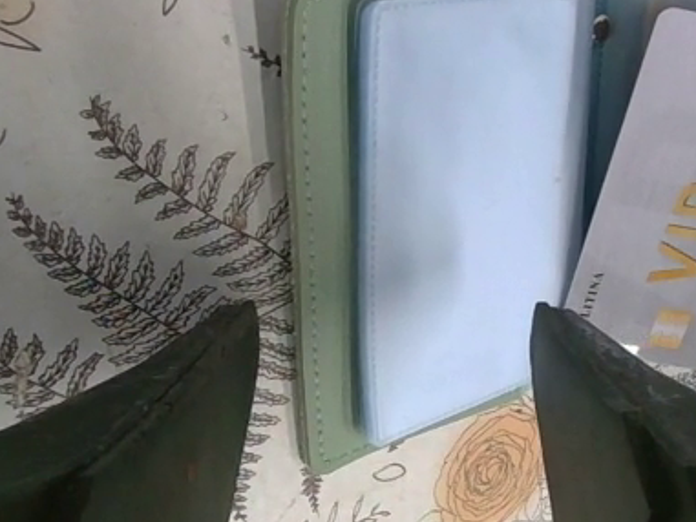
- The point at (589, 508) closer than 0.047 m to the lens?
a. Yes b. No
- b.
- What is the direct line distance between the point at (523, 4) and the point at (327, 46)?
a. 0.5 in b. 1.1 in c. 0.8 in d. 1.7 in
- d.
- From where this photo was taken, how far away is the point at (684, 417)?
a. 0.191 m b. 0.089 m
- b.
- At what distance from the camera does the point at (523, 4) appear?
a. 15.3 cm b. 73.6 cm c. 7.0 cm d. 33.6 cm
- a.
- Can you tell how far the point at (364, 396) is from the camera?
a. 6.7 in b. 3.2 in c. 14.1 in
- a.
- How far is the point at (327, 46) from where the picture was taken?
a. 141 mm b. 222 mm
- a.
